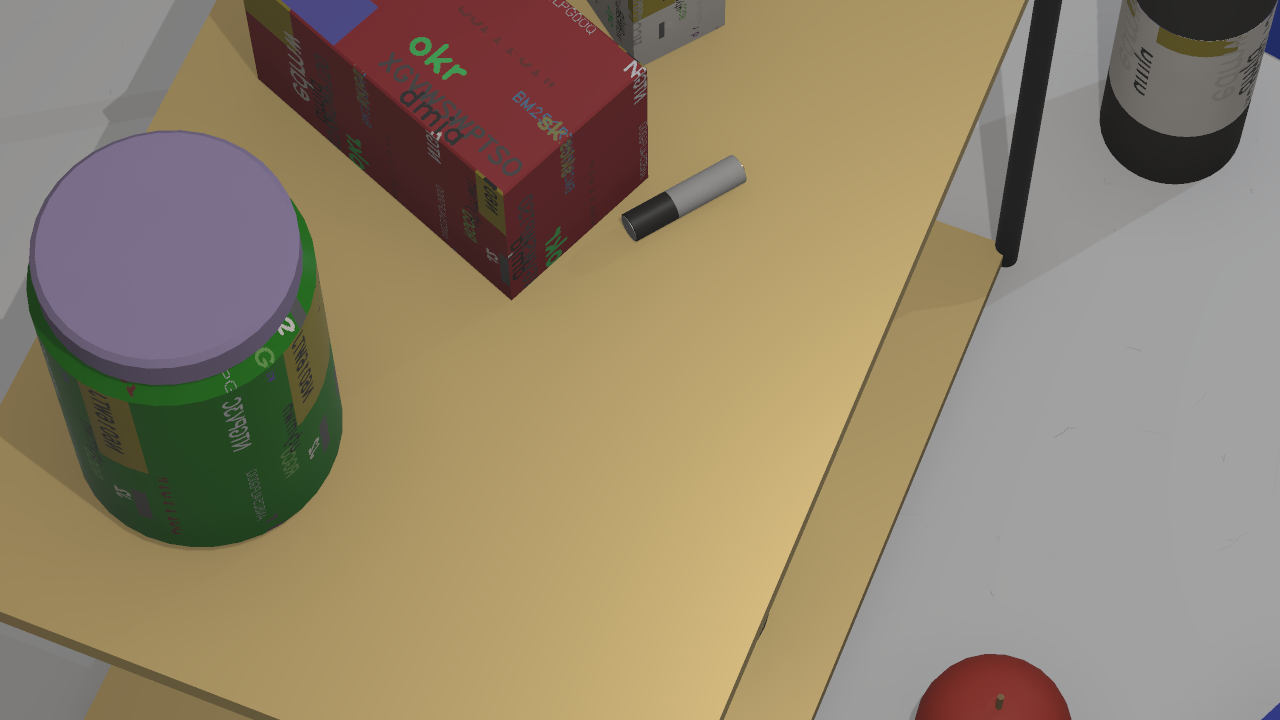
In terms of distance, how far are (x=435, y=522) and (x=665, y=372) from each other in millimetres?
93

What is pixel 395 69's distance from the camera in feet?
4.054

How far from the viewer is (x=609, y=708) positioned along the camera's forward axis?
1.215 meters

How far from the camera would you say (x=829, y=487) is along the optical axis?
1525 mm

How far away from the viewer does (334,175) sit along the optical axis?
51.29 inches

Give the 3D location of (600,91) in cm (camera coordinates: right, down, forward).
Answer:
(-1.3, -8.7, 123.2)

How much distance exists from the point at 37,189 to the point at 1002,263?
1.325ft

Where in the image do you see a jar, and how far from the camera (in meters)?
(186, 337), 1.129 meters

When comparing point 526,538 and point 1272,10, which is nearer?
point 526,538

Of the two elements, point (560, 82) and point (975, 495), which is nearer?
point (560, 82)

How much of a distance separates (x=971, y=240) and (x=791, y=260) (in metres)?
0.300

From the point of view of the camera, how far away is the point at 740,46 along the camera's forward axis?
52.15 inches

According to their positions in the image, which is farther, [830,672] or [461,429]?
[830,672]

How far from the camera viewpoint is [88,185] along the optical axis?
1.152 metres

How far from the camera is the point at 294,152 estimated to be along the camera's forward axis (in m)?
1.307

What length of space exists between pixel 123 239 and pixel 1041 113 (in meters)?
0.455

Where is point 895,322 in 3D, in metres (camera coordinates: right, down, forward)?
(0.104, -0.015, 1.558)

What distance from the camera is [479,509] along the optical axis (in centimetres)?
124.7
